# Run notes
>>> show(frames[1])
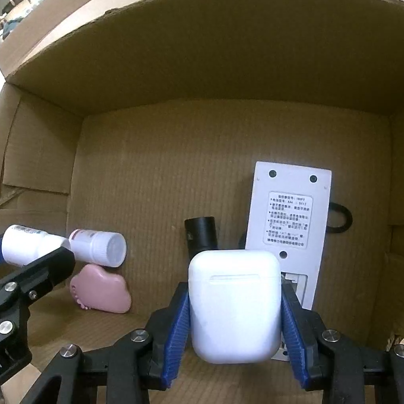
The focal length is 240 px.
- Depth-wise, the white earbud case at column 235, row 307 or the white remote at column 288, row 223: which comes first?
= white earbud case
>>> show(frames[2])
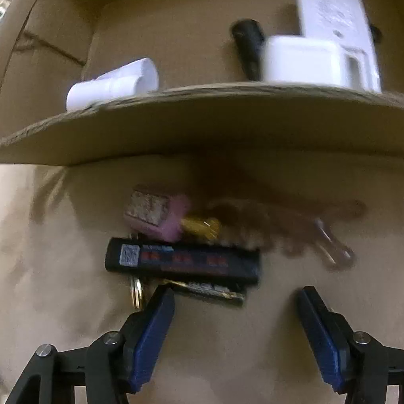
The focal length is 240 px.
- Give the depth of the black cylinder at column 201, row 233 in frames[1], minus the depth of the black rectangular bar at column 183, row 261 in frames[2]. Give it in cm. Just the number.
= 3.4
